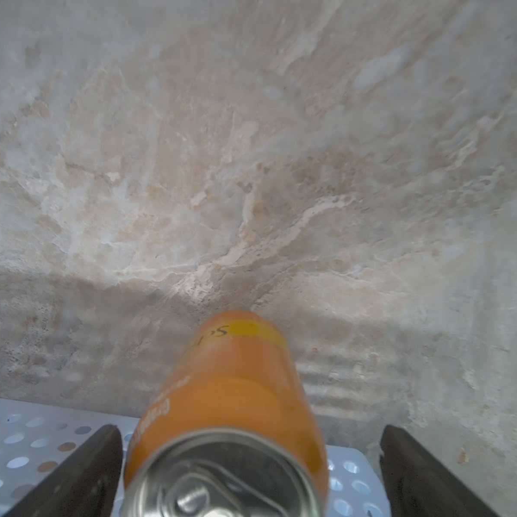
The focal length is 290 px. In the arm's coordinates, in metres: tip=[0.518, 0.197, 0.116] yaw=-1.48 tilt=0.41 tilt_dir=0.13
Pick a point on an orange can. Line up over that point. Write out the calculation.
Orange can: pixel (225, 403)
Going straight down, the gripper lands at: (251, 440)
Offset right in the image ≈ -0.008 m
Offset up in the image ≈ 0.016 m
Image right, in the arm's axes = (cos(yaw), sin(yaw)) = (cos(-1.48), sin(-1.48)) = (0.091, -0.996)
Image up, in the arm's axes = (-sin(yaw), cos(yaw)) = (0.996, 0.091)
Move = offset right × image right + offset up × image up = -0.008 × (0.091, -0.996) + 0.016 × (0.996, 0.091) = (0.015, 0.009) m
Goal = tip + move = (0.518, 0.197) + (0.015, 0.009) = (0.533, 0.206) m
Length of the move = √(0.015² + 0.009²) = 0.017 m
Lined up already (within 0.02 m)? 0.017 < 0.02, so yes
